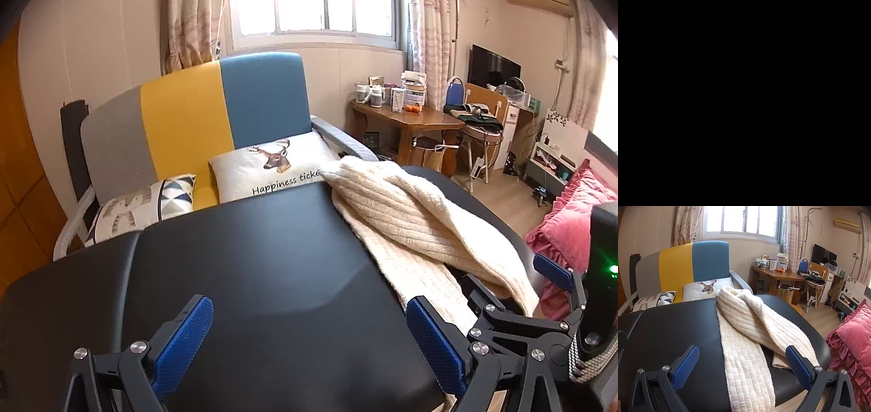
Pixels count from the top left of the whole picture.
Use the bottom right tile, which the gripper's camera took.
<question>What's the depth to the surface at x=822, y=332 in centimetres? Return JSON.</question>
<answer>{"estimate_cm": 114.9}</answer>
<question>what depth is the cream knitted scarf located at x=747, y=349 at
[centimetres] Return JSON.</question>
<answer>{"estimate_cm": 30.9}</answer>
<question>How far back from the lens is the armchair located at x=684, y=266 in centimetres? Return JSON.</question>
<answer>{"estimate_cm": 86.0}</answer>
<question>So which is further, the surface at x=802, y=318 or the deer cushion located at x=703, y=290? Return JSON.</question>
<answer>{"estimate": "deer cushion located at x=703, y=290"}</answer>
<question>Camera-to-black padded desk located at x=675, y=332 range in centimetres? Return JSON.</question>
<answer>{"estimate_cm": 34.6}</answer>
<question>Which one is more distant from the lens: the surface at x=728, y=332 or the surface at x=782, y=242? Return JSON.</question>
<answer>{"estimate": "surface at x=782, y=242"}</answer>
